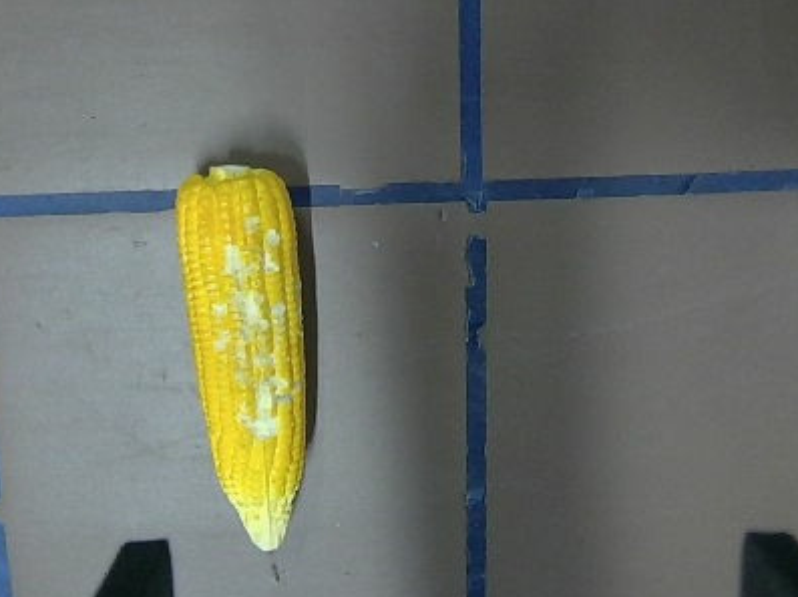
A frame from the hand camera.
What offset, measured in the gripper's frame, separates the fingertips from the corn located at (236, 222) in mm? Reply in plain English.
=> 73 mm left, 33 mm up and 230 mm forward to get there.
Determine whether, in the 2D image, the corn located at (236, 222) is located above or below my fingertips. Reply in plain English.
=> In the 2D image, the corn located at (236, 222) is above the fingertips.
